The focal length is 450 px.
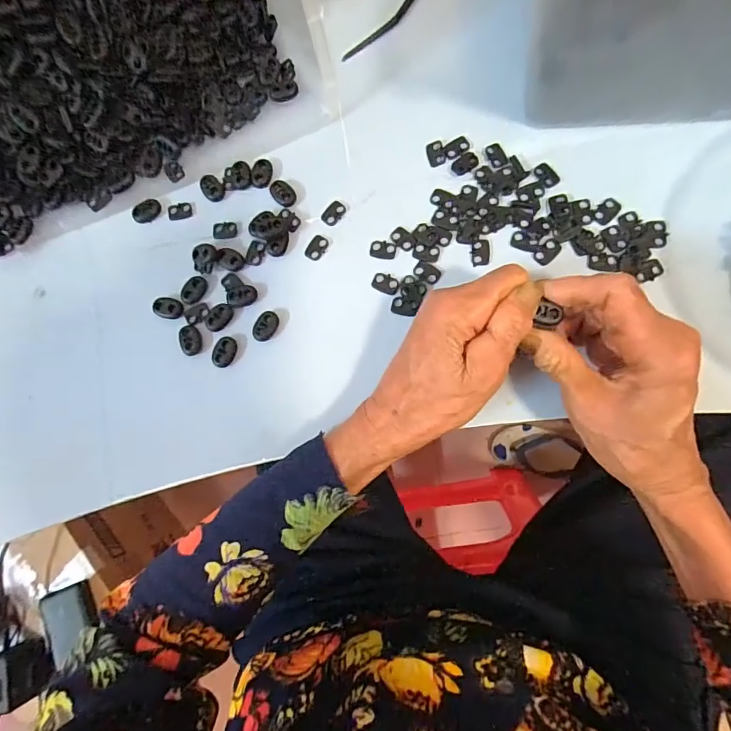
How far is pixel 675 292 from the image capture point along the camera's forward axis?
0.29 m

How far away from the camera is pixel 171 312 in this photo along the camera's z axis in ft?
1.06

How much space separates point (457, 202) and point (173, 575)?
0.991ft

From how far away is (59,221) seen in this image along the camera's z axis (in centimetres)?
34.0

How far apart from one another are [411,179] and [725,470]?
44.8 centimetres

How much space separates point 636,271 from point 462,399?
0.16 m

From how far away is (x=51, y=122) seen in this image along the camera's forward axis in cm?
32.0

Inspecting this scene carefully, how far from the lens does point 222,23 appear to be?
1.106 feet

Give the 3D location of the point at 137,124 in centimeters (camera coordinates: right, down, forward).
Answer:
(-16.7, -17.7, 32.9)

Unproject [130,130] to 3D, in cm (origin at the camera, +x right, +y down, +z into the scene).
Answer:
(-17.2, -17.2, 32.9)

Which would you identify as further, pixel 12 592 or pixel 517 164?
pixel 12 592

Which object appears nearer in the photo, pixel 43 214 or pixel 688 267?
pixel 688 267

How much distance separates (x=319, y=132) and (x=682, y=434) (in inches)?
12.08

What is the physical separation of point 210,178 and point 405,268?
0.537 feet

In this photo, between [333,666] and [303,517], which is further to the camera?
[333,666]

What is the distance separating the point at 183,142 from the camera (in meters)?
0.33

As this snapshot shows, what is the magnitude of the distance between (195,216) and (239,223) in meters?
0.04

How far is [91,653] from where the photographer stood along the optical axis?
246 millimetres

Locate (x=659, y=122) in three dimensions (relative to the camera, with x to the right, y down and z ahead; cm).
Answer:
(19.8, -16.3, 30.2)

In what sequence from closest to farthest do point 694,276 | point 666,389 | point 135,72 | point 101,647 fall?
point 666,389, point 101,647, point 694,276, point 135,72

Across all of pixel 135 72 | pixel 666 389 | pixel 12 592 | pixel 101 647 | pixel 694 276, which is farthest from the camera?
pixel 12 592

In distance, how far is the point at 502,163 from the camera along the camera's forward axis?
1.031 feet

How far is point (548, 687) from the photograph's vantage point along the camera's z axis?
1.014 ft
